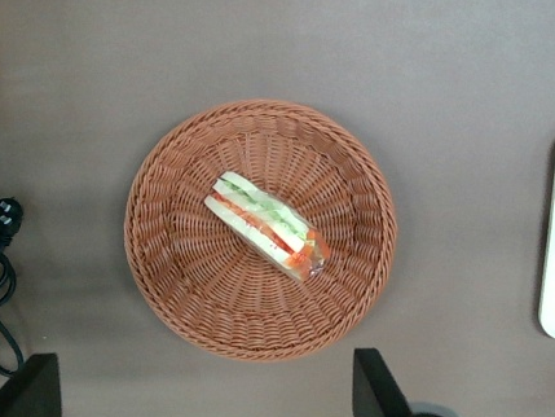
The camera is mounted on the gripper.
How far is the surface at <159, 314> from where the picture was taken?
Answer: 56.5 cm
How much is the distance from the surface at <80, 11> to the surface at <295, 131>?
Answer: 27.2 cm
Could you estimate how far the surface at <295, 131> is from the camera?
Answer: 54.7 cm
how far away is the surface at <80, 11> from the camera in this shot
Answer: 54.1 cm
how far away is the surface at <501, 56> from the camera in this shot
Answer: 55.5 cm
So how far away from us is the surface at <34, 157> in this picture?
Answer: 57.9 cm
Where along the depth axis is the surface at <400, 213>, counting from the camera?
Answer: 59.8 cm
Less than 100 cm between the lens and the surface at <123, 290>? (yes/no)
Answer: Yes
